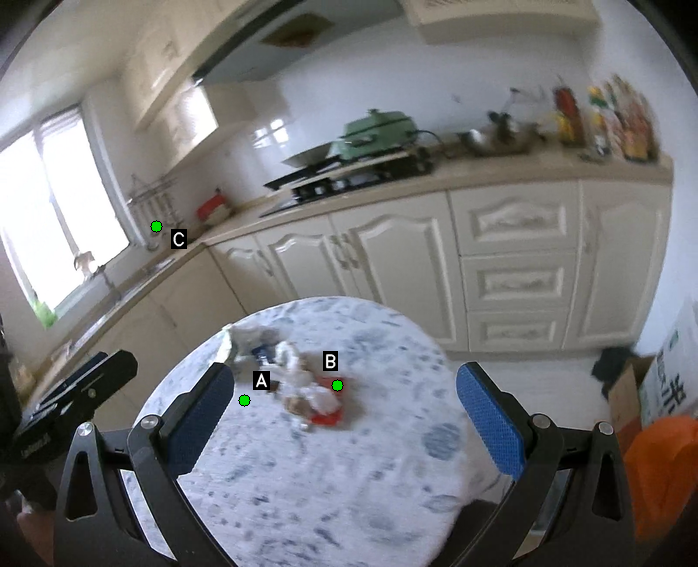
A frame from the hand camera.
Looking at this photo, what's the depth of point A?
roughly 34.3 centimetres
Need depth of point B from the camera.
roughly 31.1 centimetres
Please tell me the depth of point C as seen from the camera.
roughly 147.4 centimetres
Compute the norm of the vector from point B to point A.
roughly 14.5 centimetres
